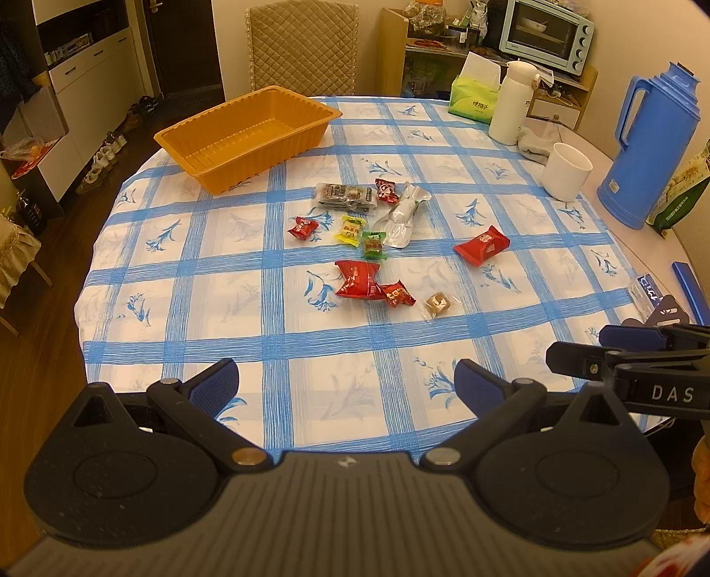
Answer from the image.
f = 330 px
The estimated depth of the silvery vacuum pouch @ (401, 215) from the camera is 420 mm.
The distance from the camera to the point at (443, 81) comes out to 1313 mm.
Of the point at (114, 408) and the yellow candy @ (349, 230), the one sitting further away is the yellow candy @ (349, 230).
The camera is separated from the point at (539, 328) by 347 mm.
